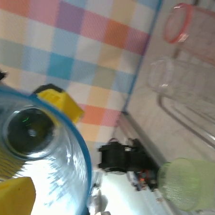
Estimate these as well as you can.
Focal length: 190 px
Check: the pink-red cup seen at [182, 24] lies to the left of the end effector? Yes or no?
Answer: No
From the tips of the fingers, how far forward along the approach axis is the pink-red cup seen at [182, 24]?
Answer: ~0.242 m
